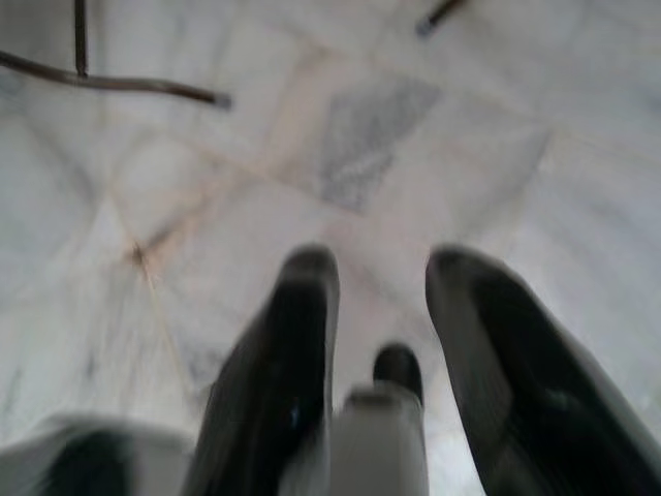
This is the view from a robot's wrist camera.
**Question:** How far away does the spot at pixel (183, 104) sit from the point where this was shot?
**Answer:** 0.813 m

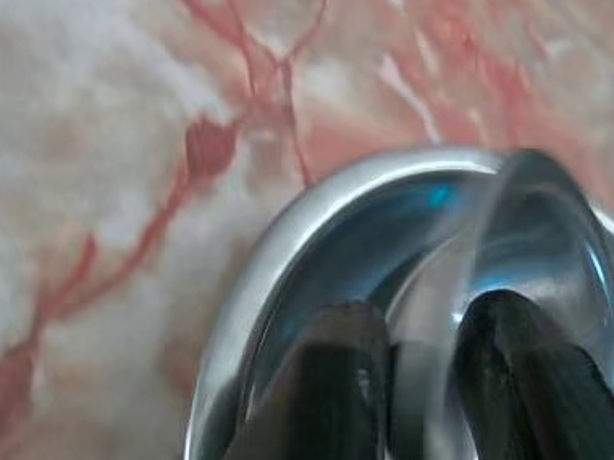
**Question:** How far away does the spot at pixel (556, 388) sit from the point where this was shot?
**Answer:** 0.067 m

